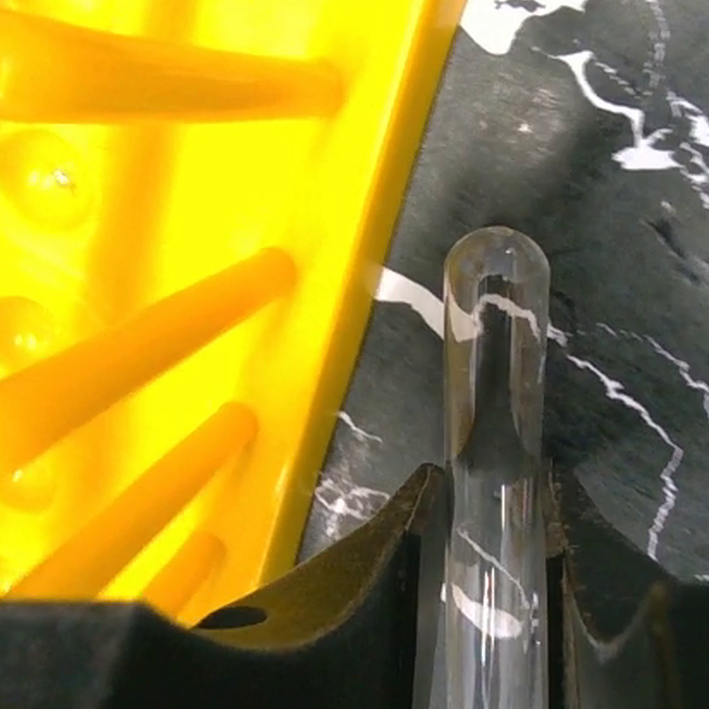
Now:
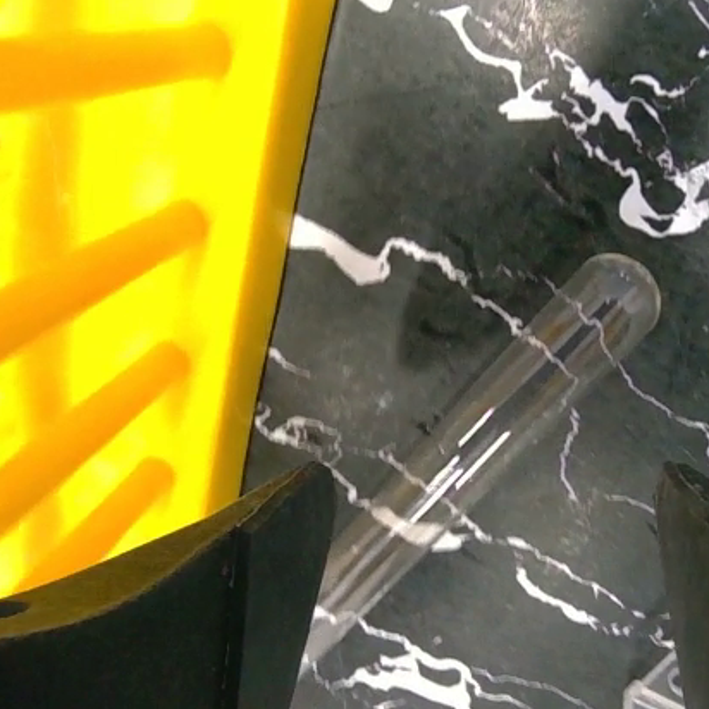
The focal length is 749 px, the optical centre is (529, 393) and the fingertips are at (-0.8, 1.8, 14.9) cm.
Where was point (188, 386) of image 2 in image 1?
[253, 453]
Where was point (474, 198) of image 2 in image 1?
[581, 251]
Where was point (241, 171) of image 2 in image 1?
[341, 215]
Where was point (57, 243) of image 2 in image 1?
[130, 294]
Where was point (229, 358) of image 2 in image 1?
[306, 421]
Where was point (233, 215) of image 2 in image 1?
[327, 264]
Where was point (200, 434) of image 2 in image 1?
[260, 505]
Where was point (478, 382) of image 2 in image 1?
[568, 450]
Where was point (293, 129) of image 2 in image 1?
[398, 173]
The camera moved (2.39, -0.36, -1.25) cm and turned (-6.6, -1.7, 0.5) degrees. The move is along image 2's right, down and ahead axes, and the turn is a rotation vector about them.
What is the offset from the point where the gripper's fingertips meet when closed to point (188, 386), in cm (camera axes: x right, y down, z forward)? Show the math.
Match in image 1: (253, 453)
Lens distortion: small
Corrected for the turn = (253, 453) rotated by (6.6, 1.7, -0.5) degrees = (279, 369)
Parallax in x = 279 - 188 = 91 px
Pixels from centre = 279 - 529 = -250 px
Depth = (focal length * move right - pixels from centre * move ahead) / parallax = (749 * 2.39 - (-250) * (-1.25)) / 91 = (1790.11 - 312.5) / 91 = 1477.61 / 91 = 16.2 cm
Right of the camera = (x - centre x) * depth / focal length = (188 - 529) * 16.2 / 749 = -7.4 cm
Down from the camera = (y - centre y) * depth / focal length = (386 - 393) * 16.2 / 749 = -0.2 cm
From the fingertips = (right, down, depth) - fingertips = (-7.4, -0.2, 16.2) - (-0.8, 1.8, 14.9) = (-6.6, -2.0, 1.3) cm
Between the fingers? no
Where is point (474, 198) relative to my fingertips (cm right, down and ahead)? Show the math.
Match in image 1: (581, 251)
Lens distortion: small
Corrected for the turn = (581, 251) rotated by (6.6, 1.7, -0.5) degrees = (604, 158)
Parallax in x = 604 - 474 = 130 px
Pixels from centre = 604 - 529 = 75 px
Depth = (focal length * move right - pixels from centre * move ahead) / parallax = (749 * 2.39 - 75 * (-1.25)) / 130 = (1790.11 - (-93.75)) / 130 = 1883.86 / 130 = 14.5 cm
Right of the camera = (x - centre x) * depth / focal length = (474 - 529) * 14.5 / 749 = -1.1 cm
Down from the camera = (y - centre y) * depth / focal length = (198 - 393) * 14.5 / 749 = -3.8 cm
From the fingertips = (right, down, depth) - fingertips = (-1.1, -3.8, 14.5) - (-0.8, 1.8, 14.9) = (-0.3, -5.6, -0.4) cm
Between the fingers? no
